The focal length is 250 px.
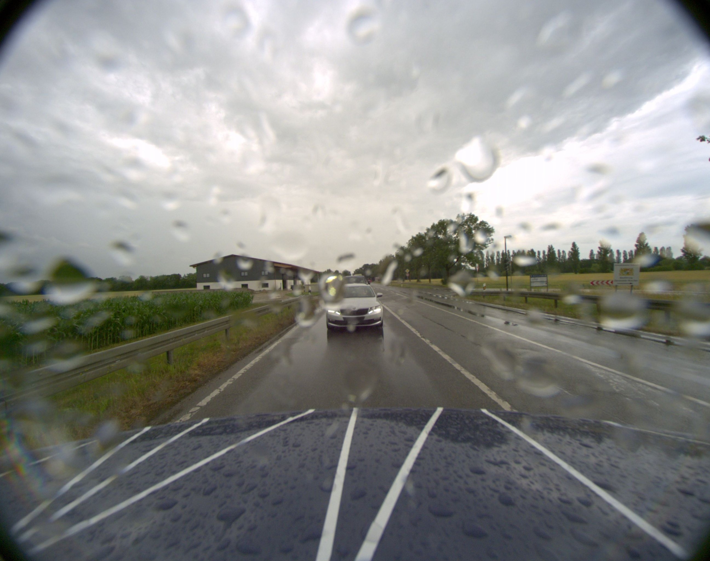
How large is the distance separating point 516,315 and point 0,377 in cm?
2007

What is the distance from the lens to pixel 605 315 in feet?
31.3

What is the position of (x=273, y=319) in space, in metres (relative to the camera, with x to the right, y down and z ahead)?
(-3.40, 1.48, 10.18)

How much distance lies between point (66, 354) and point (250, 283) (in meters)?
64.4

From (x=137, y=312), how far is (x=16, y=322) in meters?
4.13

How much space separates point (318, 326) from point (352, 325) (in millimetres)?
2375

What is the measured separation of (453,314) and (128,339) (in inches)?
582

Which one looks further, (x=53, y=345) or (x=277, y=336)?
(x=53, y=345)

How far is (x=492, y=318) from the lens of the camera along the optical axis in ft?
31.7

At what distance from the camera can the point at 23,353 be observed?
25.8ft

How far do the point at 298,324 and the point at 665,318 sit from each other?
12772 millimetres

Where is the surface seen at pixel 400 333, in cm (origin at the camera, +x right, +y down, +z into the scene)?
(132, 150, 747)

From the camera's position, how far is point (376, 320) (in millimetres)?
7550

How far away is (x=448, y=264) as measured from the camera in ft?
152

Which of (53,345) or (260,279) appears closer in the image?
(53,345)

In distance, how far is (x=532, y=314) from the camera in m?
11.0

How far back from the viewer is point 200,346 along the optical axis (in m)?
5.07

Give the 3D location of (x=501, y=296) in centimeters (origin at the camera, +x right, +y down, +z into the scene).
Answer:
(873, 80, 1496)

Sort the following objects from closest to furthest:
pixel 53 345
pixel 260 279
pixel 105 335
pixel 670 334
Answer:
1. pixel 670 334
2. pixel 53 345
3. pixel 105 335
4. pixel 260 279

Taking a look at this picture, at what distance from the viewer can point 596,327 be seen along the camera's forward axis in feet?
26.1

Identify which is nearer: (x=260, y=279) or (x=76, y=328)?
(x=76, y=328)

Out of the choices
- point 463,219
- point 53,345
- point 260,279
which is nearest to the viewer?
point 53,345

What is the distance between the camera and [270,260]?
70.2 meters
